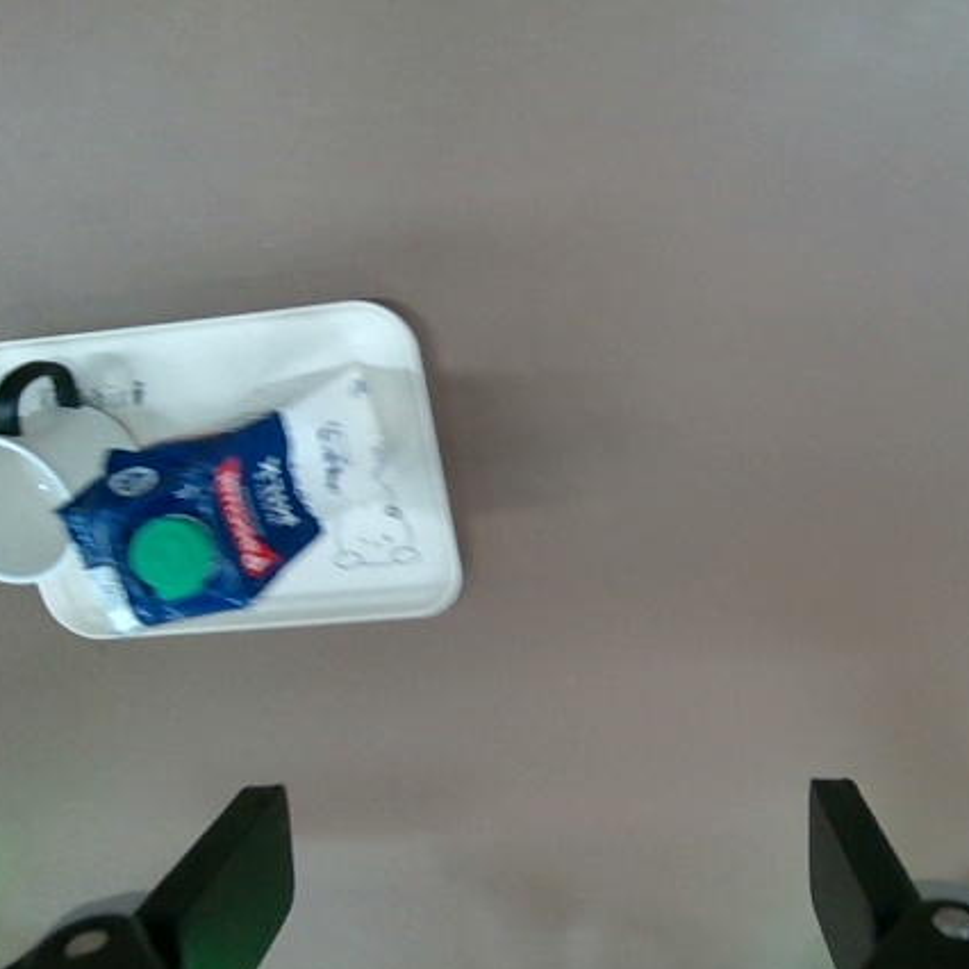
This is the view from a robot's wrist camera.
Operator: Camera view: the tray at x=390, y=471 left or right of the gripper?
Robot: left
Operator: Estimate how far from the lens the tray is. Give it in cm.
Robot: 58.3
